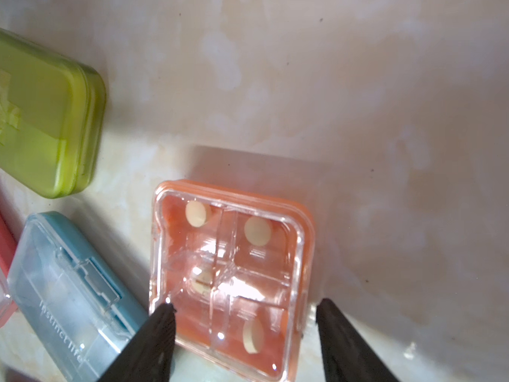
- the orange square pillbox - width: 69 millimetres
- depth reading for the orange square pillbox: 104 millimetres
